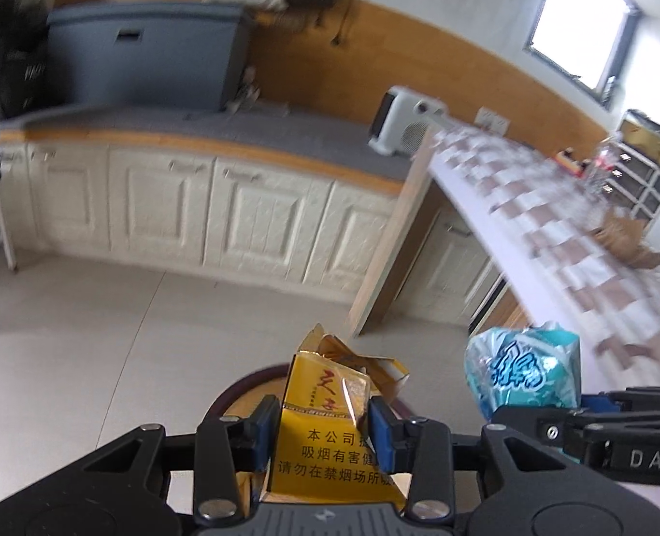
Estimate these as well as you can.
Looking at this photo, what's the depth of the wrapper at pixel (524, 373)? Roughly is fine. Answer in a sentence.
Its depth is about 6 inches.
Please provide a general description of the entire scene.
The photo shows a room with pale cabinets beneath a grey countertop and a table with a brown and white checkered surface on the right. In the foreground, a black gripper holds a crushed yellow pack above a round object on the tiled floor, while a second gripper at the right edge is beside a crumpled blue and white wrapper. A large grey bin and a white appliance rest on the counter.
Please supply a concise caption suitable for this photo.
A robotic gripper holds a crushed yellow cigarette pack in a room with a long counter.
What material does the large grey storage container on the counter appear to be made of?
The container appears to be made of plastic.
